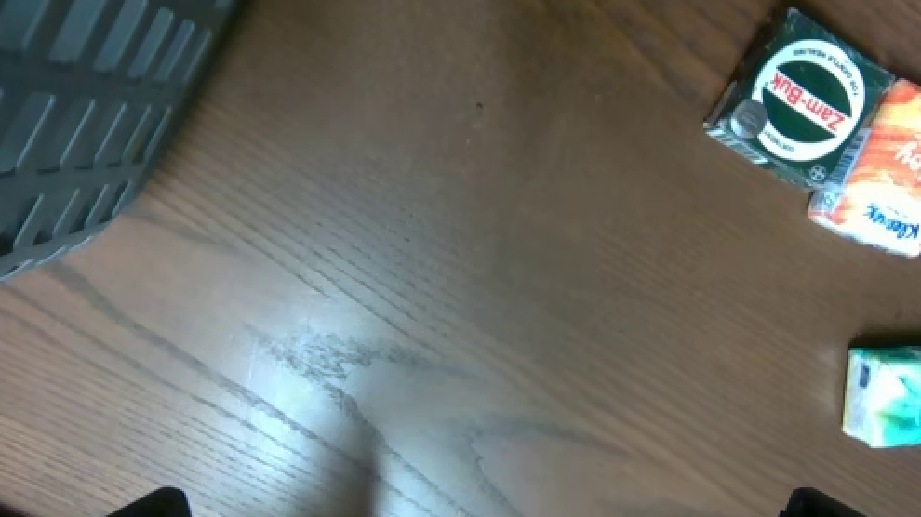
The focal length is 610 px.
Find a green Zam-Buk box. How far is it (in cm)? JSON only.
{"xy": [800, 99], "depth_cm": 28.8}
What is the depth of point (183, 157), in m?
0.31
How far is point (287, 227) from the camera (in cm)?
31.7
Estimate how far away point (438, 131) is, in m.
0.31
